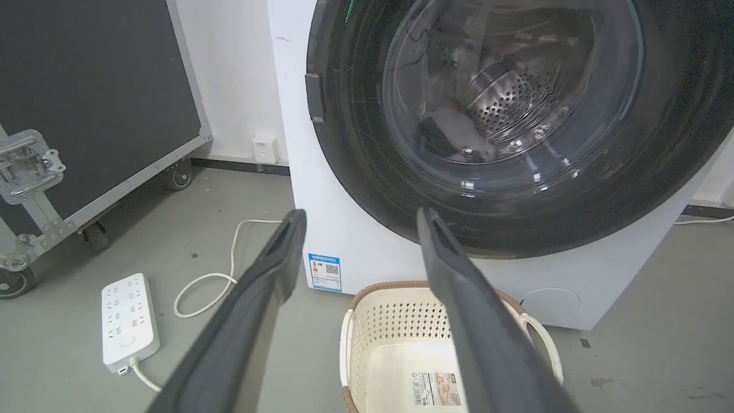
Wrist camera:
Q: Which one is physically more compact, the sticker or the white power strip?
A: sticker
Q: Is the sticker to the left or right of the white power strip in the image?
A: right
Q: In the photo, is the white washing machine at pixel column 526, row 115 further right or further left than the sticker?
A: right
Q: The sticker stays put; to reach it, must the white washing machine at pixel column 526, row 115 move farther from the camera or closer to it?
A: farther
Q: For reaching the white power strip, does the sticker go up or down in the picture?
A: down
